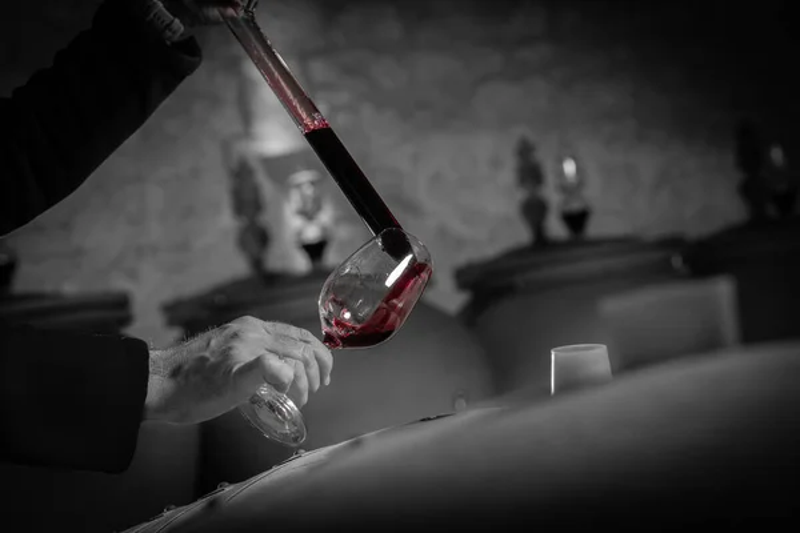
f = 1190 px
Give an estimate of the overall length of the wine glass. Use mm. Just the number.
200
Camera-to-wine glass range (mm)? Just the number.
965
